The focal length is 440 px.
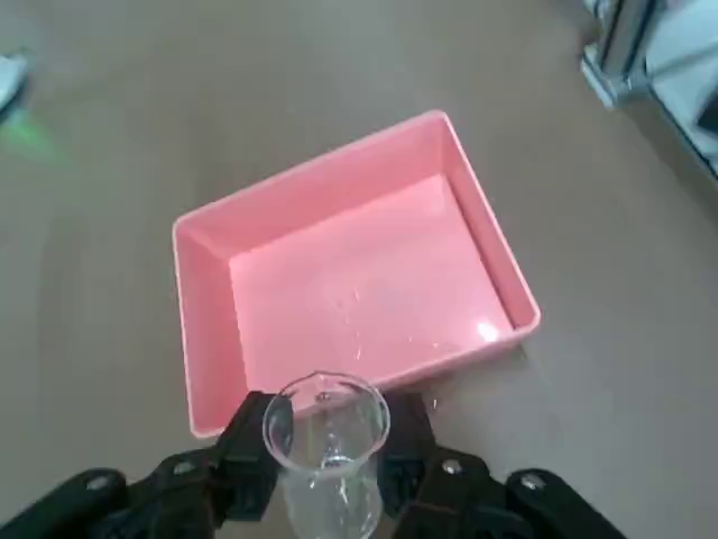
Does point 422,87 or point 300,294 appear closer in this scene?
point 300,294

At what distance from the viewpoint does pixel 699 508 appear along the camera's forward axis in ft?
1.172

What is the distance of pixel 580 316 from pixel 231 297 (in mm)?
396

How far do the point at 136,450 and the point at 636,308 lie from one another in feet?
1.876

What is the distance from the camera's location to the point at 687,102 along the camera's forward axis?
1.582ft

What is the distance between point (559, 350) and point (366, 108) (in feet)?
1.302

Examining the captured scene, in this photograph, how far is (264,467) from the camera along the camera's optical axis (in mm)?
108

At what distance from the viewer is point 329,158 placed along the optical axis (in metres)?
0.456

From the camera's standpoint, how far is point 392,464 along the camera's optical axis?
11.0 cm

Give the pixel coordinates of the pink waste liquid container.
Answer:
(209, 343)

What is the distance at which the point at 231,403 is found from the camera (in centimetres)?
45.5

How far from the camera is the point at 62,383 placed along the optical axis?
0.573 m

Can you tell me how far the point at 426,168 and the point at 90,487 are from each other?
47.3 cm

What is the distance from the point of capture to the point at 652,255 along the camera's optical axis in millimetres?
434

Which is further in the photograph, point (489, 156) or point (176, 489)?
point (489, 156)

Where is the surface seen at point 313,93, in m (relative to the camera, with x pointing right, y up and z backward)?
(-0.072, 0.263, -0.632)

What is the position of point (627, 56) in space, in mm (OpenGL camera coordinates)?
(292, 240, -474)
